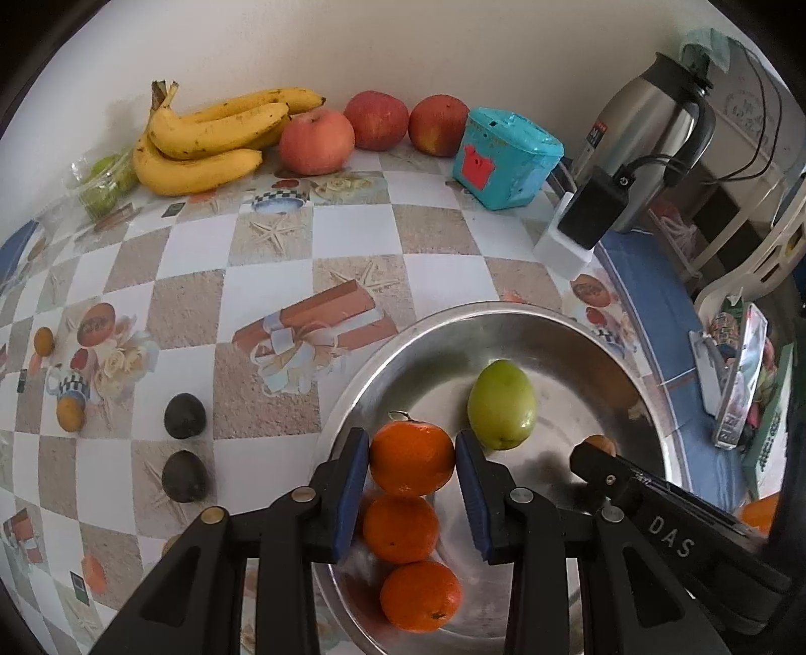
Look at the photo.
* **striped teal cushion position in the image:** Not in this picture.
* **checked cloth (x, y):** <353, 237>
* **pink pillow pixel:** Not found.
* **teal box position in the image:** <504, 157>
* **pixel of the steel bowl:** <382, 355>
